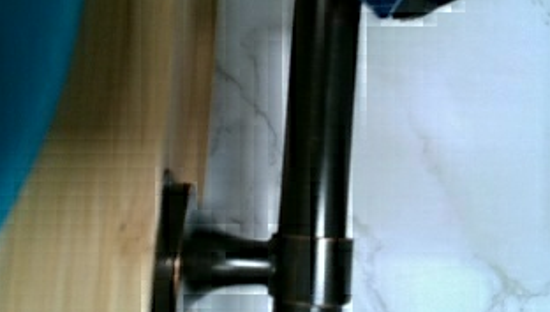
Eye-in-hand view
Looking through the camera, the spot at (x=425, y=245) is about 24.5 cm away.
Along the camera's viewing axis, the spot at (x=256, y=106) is 24.3 cm out.
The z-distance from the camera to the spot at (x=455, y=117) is 25.0 cm.
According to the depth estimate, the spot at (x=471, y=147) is 25.0 cm from the camera.
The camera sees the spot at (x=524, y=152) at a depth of 25.1 cm.
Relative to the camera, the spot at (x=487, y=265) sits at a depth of 24.6 cm.
